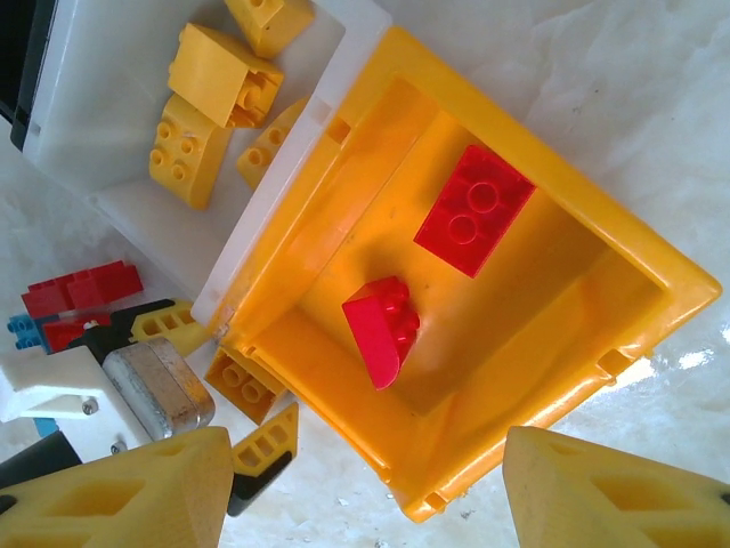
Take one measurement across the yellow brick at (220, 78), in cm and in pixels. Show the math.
Physical size ~ 3.7 cm
Edges: (199, 109), (244, 45)
Apparent size = sqrt((244 - 199)**2 + (109 - 45)**2) = 78 px
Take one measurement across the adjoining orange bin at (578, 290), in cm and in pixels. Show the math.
Physical size ~ 11.9 cm
Edges: (294, 184), (573, 407)
Apparent size = sqrt((573 - 294)**2 + (407 - 184)**2) = 357 px
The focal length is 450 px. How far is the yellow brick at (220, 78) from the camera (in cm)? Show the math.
Distance = focal length * physical size / apparent size = 450 * 3.7 / 78 = 21.3 cm
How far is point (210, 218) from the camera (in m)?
0.273
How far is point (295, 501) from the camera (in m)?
0.323
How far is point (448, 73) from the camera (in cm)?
13.2
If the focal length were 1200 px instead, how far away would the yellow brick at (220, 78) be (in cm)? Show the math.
Distance = focal length * physical size / apparent size = 1200 * 3.7 / 78 = 56.9 cm
